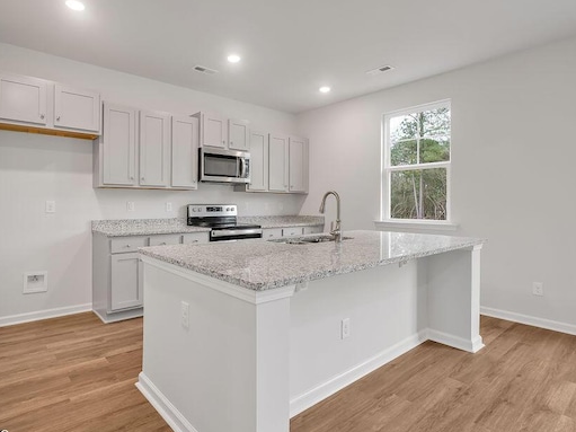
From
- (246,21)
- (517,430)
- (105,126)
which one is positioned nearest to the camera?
(517,430)

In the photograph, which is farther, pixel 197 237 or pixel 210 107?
pixel 210 107

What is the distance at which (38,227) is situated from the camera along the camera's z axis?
333cm

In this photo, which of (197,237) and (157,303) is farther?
(197,237)

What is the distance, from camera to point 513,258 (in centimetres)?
369

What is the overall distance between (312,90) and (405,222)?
208 centimetres

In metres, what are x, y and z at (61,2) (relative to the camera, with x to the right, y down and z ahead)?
(-1.68, -1.58, 2.50)

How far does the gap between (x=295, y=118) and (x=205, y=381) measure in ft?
16.2

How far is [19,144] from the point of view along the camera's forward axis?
3.20 m

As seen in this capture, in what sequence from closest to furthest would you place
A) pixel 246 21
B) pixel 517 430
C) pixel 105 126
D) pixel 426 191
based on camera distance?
pixel 517 430
pixel 246 21
pixel 105 126
pixel 426 191

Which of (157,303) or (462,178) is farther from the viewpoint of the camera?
(462,178)

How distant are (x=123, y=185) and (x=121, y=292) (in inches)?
43.6

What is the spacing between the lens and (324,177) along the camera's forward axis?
214 inches

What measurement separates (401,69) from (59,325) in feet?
14.3

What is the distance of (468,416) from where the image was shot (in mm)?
1979

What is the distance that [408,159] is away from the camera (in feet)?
14.9

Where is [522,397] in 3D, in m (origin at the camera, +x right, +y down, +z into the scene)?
(1.38, 1.08, 2.19)

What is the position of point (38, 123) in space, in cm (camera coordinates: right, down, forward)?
(-224, -83, 302)

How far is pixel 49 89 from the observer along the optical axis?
3.08 meters

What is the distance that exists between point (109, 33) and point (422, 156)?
361 centimetres

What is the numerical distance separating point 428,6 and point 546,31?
1249mm

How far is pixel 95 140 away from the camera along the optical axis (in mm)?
3574

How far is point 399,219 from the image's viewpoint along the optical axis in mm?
4631
